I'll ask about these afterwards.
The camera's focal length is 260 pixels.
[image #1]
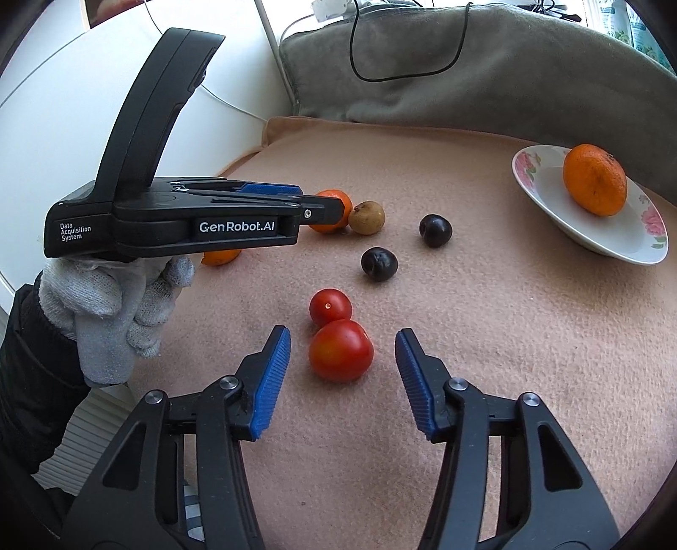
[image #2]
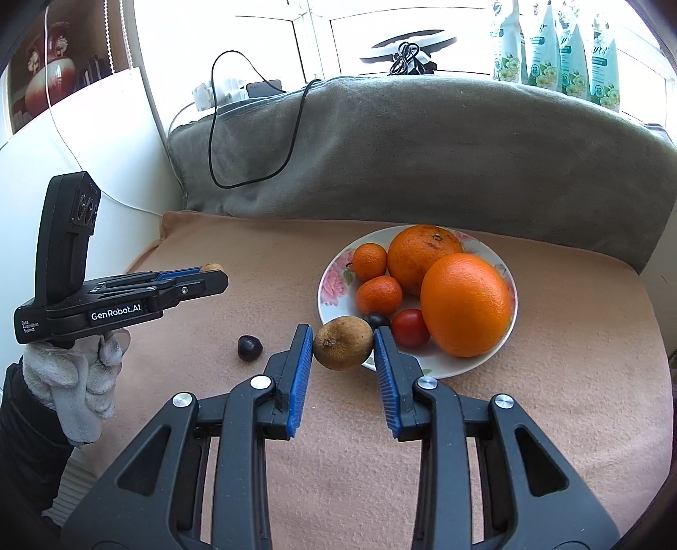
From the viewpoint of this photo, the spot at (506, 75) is 25.7 cm away.
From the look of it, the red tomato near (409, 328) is 19.3 cm from the camera.
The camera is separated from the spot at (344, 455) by 14.7 cm.
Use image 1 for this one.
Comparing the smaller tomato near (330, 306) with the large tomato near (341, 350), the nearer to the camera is the large tomato.
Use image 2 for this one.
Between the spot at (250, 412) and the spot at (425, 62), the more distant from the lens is the spot at (425, 62).
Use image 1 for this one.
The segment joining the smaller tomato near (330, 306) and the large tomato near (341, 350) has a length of 3.1 cm.
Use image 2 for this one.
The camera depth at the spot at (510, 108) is 17.2 cm.
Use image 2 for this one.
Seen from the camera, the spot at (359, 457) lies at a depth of 14.4 cm.
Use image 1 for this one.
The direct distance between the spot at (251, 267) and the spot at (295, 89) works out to 39.1 cm.
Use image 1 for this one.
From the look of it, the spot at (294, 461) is 10.3 cm from the camera.
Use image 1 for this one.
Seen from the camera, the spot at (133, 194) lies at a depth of 8.2 cm.
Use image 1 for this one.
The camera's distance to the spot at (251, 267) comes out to 21.8 cm.
